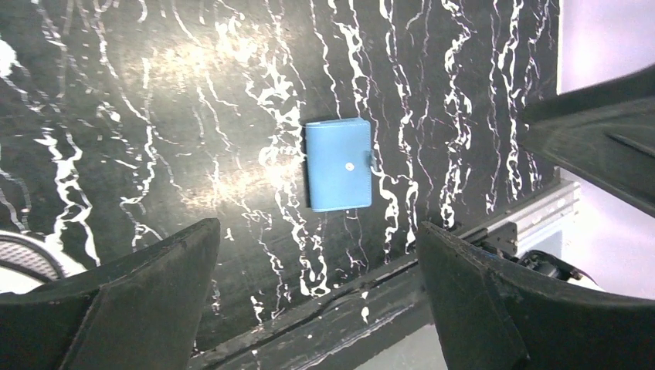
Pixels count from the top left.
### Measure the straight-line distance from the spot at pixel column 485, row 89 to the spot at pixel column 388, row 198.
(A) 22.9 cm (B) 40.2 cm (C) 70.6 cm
A

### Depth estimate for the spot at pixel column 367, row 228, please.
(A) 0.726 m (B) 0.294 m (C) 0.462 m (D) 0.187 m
C

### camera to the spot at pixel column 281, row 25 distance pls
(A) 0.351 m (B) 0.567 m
A

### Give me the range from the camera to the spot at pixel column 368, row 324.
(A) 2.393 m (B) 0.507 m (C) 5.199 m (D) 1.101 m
B

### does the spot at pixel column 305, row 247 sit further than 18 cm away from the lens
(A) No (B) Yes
B

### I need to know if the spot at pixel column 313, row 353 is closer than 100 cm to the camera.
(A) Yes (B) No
A

